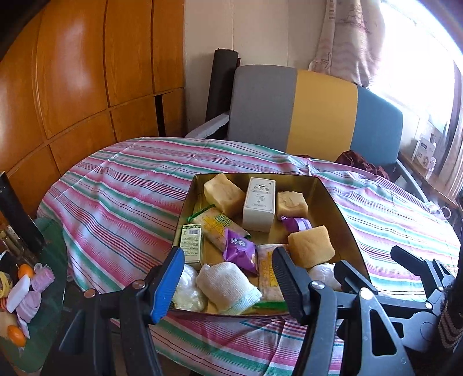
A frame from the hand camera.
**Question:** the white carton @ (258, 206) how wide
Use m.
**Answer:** 0.051 m

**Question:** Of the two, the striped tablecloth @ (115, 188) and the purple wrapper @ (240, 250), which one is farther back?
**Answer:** the striped tablecloth

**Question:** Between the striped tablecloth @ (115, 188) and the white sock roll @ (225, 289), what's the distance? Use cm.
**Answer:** 40.4 cm

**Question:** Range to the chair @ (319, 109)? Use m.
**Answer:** 0.793 m

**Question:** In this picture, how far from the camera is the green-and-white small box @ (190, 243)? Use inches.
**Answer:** 9.8 in

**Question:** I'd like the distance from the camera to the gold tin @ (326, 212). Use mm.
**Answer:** 316 mm

